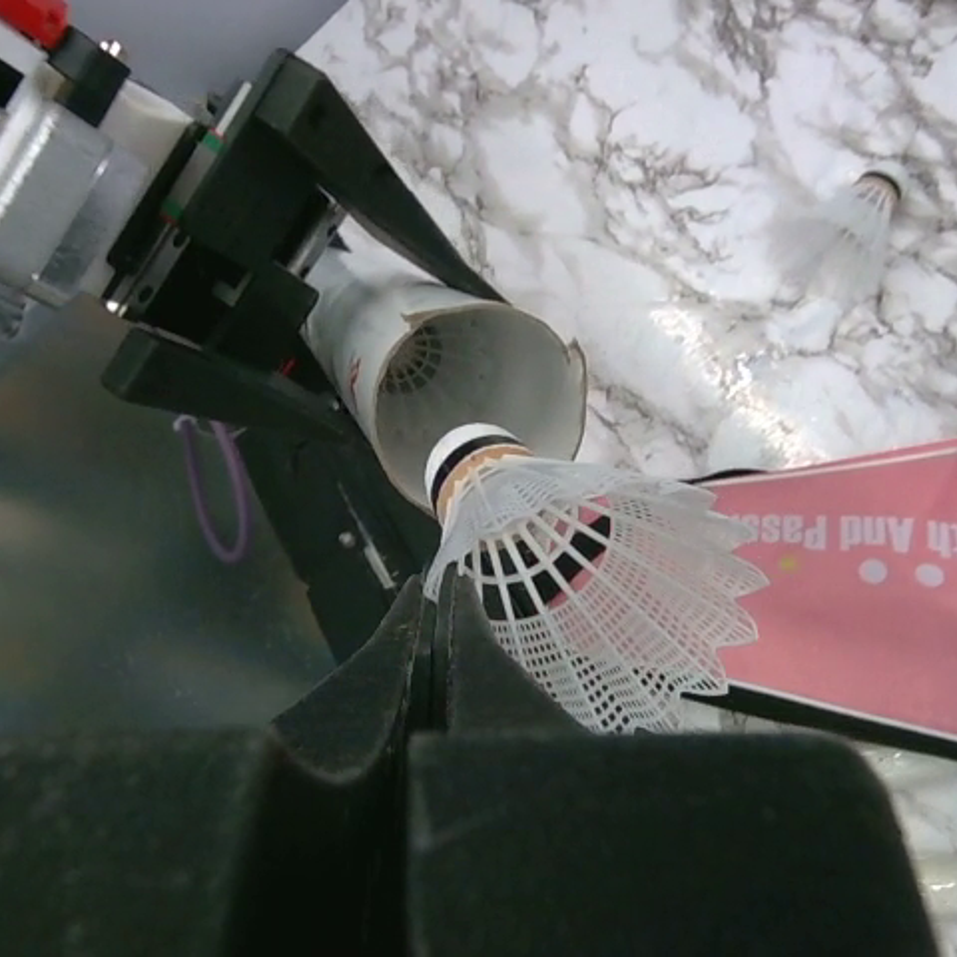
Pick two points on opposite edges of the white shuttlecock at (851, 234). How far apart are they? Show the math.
Real span ≈ 5.6 cm
Endpoints: (830, 199), (880, 282)
Span in pixels = √((880 - 830)² + (282 - 199)²) = 97 px
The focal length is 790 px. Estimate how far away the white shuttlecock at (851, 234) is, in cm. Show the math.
Depth = focal length × real span / span in pixels = 790 × 5.6 / 97 = 45.6 cm
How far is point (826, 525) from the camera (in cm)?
39.1
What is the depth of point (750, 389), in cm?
45.7
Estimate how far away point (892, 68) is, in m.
0.47
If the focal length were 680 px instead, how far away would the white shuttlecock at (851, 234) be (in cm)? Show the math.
Depth = focal length × real span / span in pixels = 680 × 5.6 / 97 = 39.3 cm
